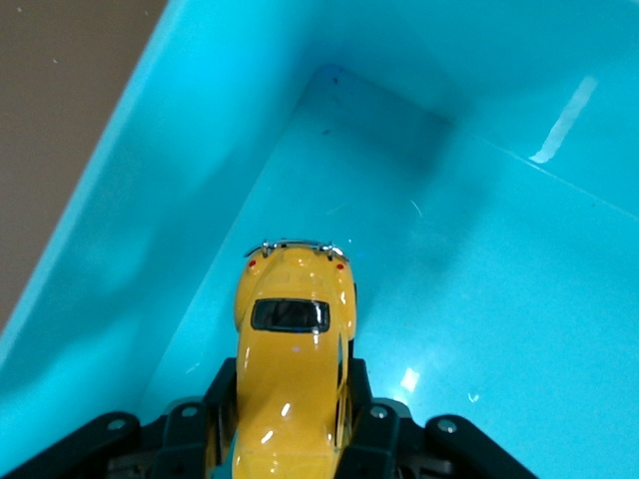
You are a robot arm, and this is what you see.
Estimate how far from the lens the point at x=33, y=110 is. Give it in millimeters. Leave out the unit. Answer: 220
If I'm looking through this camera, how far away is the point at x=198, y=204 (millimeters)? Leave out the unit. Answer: 155
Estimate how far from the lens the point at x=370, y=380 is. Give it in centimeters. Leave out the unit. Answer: 19.5
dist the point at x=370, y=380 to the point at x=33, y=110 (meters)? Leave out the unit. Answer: 0.241
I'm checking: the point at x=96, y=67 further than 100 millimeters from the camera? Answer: yes
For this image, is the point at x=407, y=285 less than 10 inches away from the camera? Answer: yes
